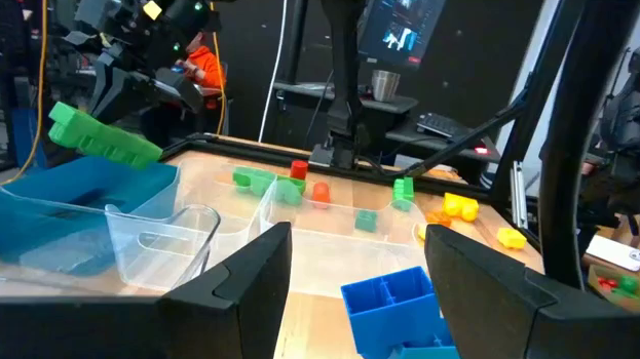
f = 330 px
<question>Distance of the tray at 51,214 from the lens, in m? Number only.</question>
<answer>0.31</answer>
<question>How far is the spot at pixel 455,185 to the tray at 51,214, in m? Number only.</question>
<answer>0.75</answer>
<question>Along the optical axis, what's the offset from the spot at pixel 472,288 to the spot at pixel 464,95, in m? Number only.</question>
<answer>2.35</answer>
<question>please estimate depth for the spot at pixel 499,26
Give it in m. Number only.</question>
<answer>2.27</answer>
<question>From the camera's point of view, is the spot at pixel 176,118 more than 4 m away? Yes or no?</question>
<answer>No.</answer>
<question>Going by depth from the camera, is the spot at pixel 278,152 the nearer one relative to the spot at pixel 15,165? Yes or no?</question>
<answer>Yes.</answer>
